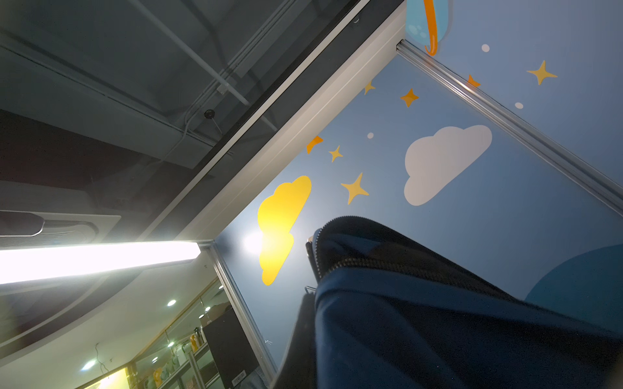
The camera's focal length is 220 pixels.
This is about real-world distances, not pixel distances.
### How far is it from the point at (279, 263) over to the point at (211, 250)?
They're about 302 mm apart.

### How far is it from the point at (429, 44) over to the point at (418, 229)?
They're about 558 mm apart.

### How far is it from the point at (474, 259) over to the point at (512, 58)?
They're about 489 mm apart.

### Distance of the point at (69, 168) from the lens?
I'd estimate 1955 mm.

